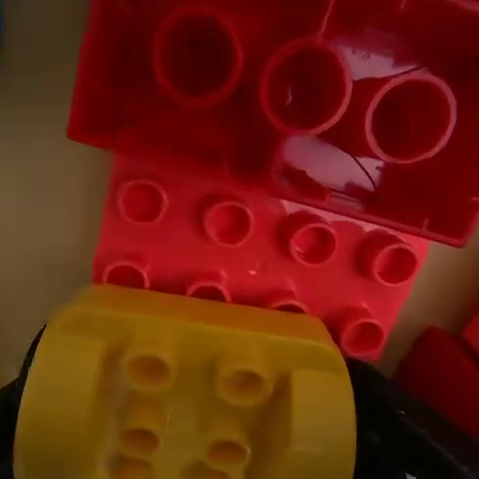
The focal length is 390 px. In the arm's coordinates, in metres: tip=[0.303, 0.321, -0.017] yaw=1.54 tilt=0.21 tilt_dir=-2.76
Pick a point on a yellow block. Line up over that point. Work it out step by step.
Yellow block: pixel (189, 324)
Spot straight below the gripper: (198, 384)
Gap right in the image ≈ 0.000 m
Gap up in the image ≈ 0.027 m
Image right, in the arm's axes = (cos(yaw), sin(yaw)) = (cos(1.54), sin(1.54)) = (0.031, 1.000)
Image up, in the arm's axes = (-sin(yaw), cos(yaw)) = (-1.000, 0.031)
Move = gap right × image right + gap up × image up = 0.000 × (0.031, 1.000) + 0.027 × (-1.000, 0.031) = (-0.027, 0.001) m
Goal = tip + move = (0.303, 0.321) + (-0.027, 0.001) = (0.276, 0.322) m
Length of the move = √((-0.027)² + 0.001²) = 0.027 m
Already lined up (within 0.02 m)? 0.027 ≥ 0.02, so no
